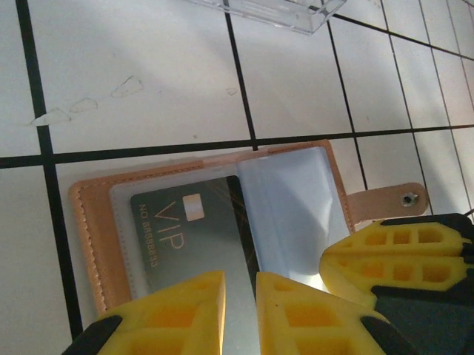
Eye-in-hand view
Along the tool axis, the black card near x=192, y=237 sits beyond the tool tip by 0.03 metres.
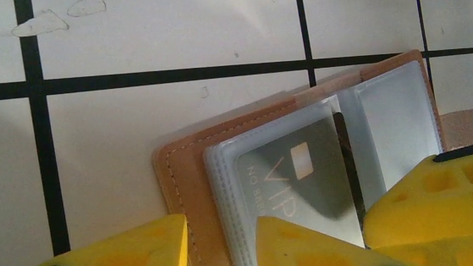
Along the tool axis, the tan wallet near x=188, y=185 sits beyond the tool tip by 0.01 metres.
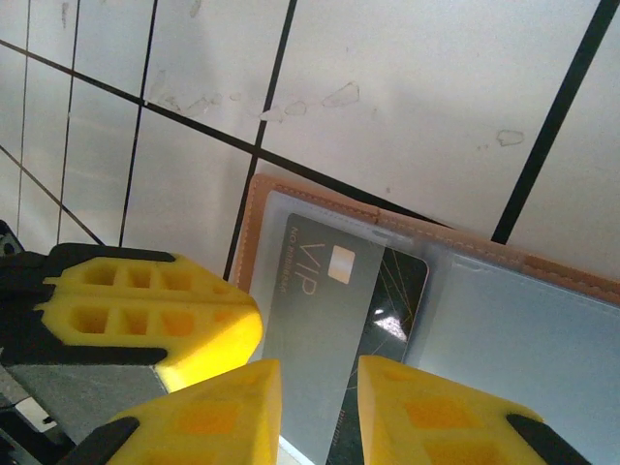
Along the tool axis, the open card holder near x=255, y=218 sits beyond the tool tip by 0.07 metres.
